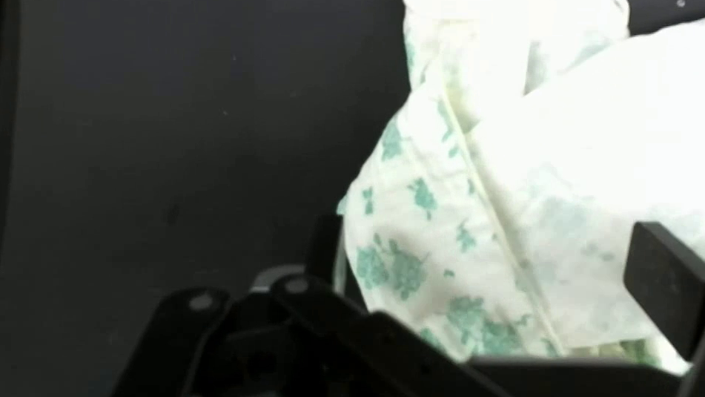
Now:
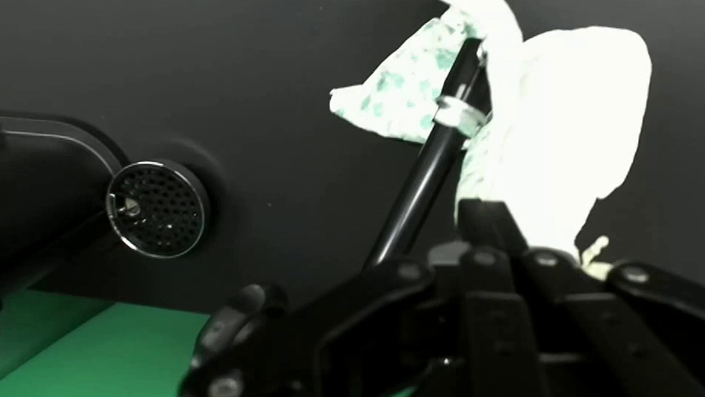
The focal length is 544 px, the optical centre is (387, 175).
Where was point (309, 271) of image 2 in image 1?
out of view
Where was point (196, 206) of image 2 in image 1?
out of view
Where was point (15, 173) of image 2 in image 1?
out of view
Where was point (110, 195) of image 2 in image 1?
out of view
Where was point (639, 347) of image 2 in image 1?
on the gripper
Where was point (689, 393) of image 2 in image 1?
on the gripper
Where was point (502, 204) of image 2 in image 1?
moved
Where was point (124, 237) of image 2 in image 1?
out of view
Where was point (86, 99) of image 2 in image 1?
out of view
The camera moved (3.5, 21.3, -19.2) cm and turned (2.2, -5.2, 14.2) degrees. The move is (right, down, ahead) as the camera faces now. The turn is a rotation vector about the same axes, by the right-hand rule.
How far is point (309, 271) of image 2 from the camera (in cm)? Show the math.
Same point in image 1: out of view, so can't triangulate
Depth by eye ≈ 50.8 cm
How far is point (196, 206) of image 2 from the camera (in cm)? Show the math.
Same point in image 1: out of view, so can't triangulate
Depth by eye ≈ 46.5 cm
